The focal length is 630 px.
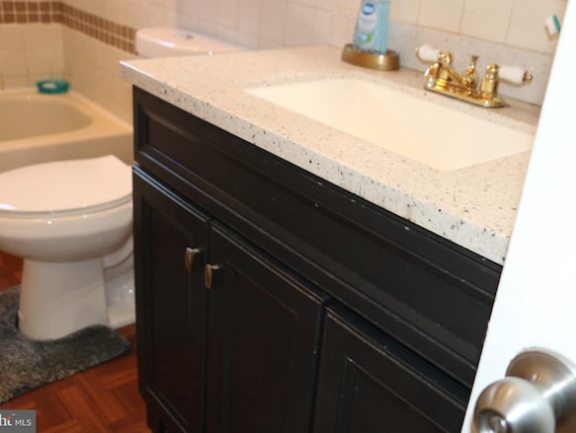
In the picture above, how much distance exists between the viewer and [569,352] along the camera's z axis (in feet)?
1.23

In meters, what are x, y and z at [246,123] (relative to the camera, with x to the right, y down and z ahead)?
(-0.06, -0.14, 0.96)

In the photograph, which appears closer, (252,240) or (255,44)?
(252,240)

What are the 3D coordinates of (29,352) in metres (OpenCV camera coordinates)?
(-0.75, 0.39, 1.82)

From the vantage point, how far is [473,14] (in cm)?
125

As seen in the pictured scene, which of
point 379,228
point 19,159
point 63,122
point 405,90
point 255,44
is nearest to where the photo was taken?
point 379,228

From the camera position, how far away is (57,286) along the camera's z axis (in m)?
1.85

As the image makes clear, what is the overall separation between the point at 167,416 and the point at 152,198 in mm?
518

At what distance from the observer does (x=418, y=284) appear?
764mm

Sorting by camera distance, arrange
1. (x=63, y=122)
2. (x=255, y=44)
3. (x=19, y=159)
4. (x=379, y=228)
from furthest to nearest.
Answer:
(x=63, y=122) > (x=19, y=159) > (x=255, y=44) > (x=379, y=228)

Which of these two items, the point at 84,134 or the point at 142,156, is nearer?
the point at 142,156

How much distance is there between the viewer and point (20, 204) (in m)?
1.64

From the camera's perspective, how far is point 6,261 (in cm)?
231

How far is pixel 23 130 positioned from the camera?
2892 millimetres

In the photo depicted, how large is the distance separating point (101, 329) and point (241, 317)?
99 cm

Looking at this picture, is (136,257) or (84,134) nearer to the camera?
(136,257)

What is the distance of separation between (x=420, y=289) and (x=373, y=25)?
0.77 m

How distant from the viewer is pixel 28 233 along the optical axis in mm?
1626

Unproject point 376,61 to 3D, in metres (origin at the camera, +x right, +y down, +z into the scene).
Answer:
(0.19, -0.33, 1.35)

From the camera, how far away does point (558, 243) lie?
1.21ft

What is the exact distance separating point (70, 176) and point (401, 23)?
3.32ft

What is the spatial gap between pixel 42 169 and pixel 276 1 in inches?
32.6

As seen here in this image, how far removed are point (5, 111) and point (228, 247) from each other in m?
2.15
